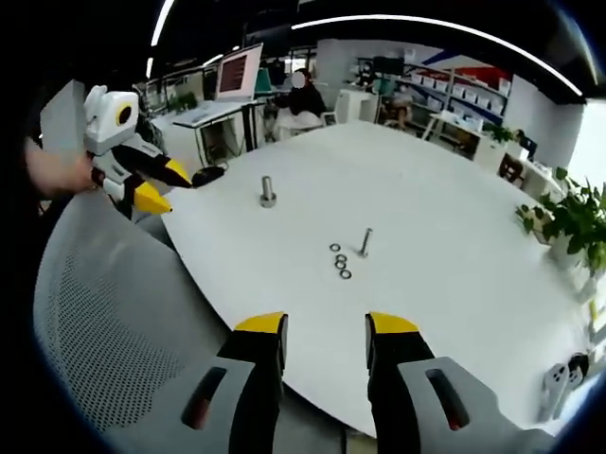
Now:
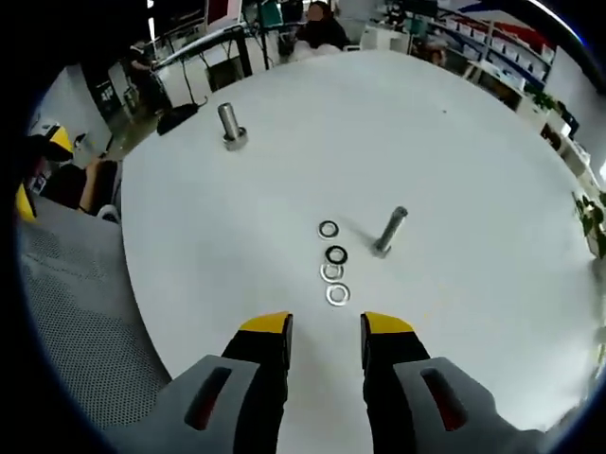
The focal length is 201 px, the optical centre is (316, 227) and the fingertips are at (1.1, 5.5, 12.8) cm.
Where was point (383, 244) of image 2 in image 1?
[363, 250]
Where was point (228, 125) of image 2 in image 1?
[267, 191]
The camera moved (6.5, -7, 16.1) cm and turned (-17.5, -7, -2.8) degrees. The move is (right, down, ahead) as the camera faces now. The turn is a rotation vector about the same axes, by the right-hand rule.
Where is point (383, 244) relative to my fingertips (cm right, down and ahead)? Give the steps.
In image 1: (363, 250)
Lens distortion: small
Corrected for the turn = (363, 250) rotated by (17.5, 7, 2.8) degrees = (391, 191)
Disparity in y = 191 - 244 = -53 px
Pixels from centre = 191 - 227 = -36 px
Depth = (focal length × move down - pixels from centre × move ahead) / disparity = (201 × (-7) - (-36) × 16.1) / (-53) = (-1407 - (-579.6)) / (-53) = -827.4 / (-53) = 15.6 cm
Right of the camera ≈ 5.4 cm
Down from the camera ≈ 1.4 cm
Offset = (right, down, depth) - fingertips = (5.4, 1.4, 15.6) - (1.1, 5.5, 12.8) = (4.3, -4.1, 2.8) cm
Between the fingers? no
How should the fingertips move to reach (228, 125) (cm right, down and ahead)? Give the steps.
In image 1: (267, 191)
Lens distortion: too large to triangulate
Depth ≈ 21.8 cm
Right of the camera ≈ -11.5 cm
Down from the camera ≈ -13.3 cm
Offset = (right, down, depth) - fingertips = (-11.5, -13.3, 21.8) - (1.1, 5.5, 12.8) = (-12.6, -18.8, 9.0) cm
Between the fingers? no
